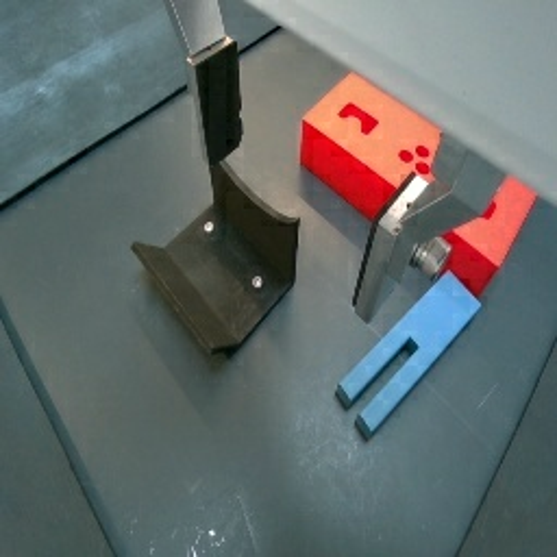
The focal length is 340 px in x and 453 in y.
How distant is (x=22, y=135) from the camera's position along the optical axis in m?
0.394

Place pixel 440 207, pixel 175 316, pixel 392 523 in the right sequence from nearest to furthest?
pixel 440 207 → pixel 392 523 → pixel 175 316

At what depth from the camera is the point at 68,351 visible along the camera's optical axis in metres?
0.315

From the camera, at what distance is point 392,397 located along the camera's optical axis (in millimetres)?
282

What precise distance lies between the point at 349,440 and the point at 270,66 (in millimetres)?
423

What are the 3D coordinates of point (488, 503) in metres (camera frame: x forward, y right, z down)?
(0.252, 0.162, 0.127)

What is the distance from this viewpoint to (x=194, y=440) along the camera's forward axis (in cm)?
28.1

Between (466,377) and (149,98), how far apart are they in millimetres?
454

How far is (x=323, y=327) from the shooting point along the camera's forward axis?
12.86 inches

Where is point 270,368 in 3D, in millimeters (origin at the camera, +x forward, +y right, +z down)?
(309, -1, 62)

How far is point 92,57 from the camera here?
1.402 feet

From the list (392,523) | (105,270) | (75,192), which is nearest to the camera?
(392,523)

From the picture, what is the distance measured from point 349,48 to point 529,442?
0.298 meters

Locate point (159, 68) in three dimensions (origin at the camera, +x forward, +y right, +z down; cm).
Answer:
(46.8, -15.6, -21.8)

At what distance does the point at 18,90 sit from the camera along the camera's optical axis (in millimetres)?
392

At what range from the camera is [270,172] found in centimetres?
41.8

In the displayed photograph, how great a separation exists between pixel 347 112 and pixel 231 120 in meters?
0.274

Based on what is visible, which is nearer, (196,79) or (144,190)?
(196,79)

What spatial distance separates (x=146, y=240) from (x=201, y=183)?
84mm

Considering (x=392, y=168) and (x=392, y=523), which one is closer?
(x=392, y=523)

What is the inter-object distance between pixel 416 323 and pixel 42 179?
440mm

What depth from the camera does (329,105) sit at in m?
0.395

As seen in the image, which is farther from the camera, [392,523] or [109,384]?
[109,384]
